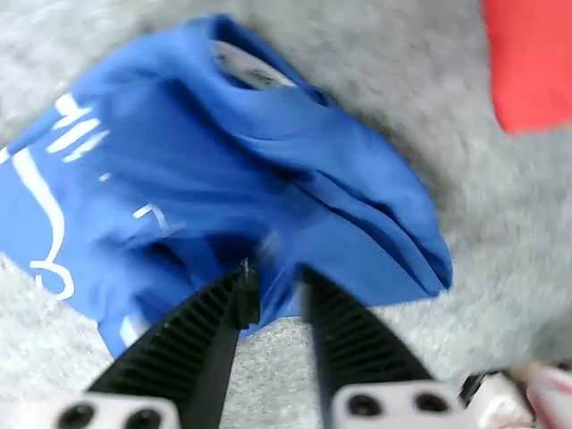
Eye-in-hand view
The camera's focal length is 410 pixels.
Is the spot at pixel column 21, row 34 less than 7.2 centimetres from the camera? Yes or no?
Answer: no
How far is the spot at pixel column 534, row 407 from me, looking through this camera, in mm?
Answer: around 236 millimetres
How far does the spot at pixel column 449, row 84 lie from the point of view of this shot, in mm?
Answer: around 172 millimetres
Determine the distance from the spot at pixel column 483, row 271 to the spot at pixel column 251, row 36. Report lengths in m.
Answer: around 0.167 metres
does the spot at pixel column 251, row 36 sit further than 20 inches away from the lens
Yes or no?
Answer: no
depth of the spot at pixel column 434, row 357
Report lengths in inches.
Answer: around 9.7 inches
